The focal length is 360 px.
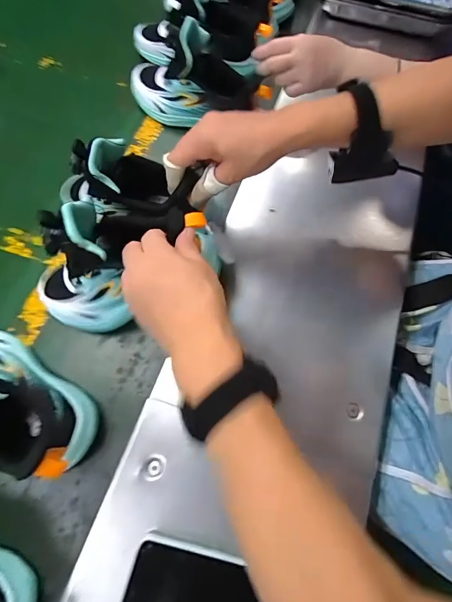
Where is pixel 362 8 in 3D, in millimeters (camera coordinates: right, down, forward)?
(220, -471, 483)

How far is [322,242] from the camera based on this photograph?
45.8cm

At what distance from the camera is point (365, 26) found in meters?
0.53

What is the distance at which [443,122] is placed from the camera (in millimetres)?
273

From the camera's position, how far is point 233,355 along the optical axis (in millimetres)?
252

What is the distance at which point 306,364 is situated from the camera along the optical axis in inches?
19.51

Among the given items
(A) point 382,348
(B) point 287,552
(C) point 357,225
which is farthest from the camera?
(A) point 382,348

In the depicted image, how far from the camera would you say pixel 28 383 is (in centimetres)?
38.7

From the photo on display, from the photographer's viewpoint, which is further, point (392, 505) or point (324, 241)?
point (324, 241)

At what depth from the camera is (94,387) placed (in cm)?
46.4

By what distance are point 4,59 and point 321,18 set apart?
53.9cm

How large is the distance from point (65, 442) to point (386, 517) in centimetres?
32.6

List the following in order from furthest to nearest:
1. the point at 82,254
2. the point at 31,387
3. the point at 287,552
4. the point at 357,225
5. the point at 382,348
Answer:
the point at 382,348
the point at 357,225
the point at 31,387
the point at 82,254
the point at 287,552

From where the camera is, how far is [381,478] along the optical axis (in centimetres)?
40.4

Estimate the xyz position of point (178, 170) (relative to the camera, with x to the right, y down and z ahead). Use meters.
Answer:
(-0.044, -0.130, 0.344)

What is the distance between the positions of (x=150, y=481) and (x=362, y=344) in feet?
0.96

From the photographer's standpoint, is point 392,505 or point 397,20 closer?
point 392,505

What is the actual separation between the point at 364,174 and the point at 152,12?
0.63 m

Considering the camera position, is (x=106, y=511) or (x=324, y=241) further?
(x=324, y=241)

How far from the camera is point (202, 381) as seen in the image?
249 millimetres

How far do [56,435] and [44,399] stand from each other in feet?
0.11

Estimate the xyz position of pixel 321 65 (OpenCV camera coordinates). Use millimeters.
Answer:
(121, -297, 397)

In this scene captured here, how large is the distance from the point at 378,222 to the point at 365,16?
0.37 m
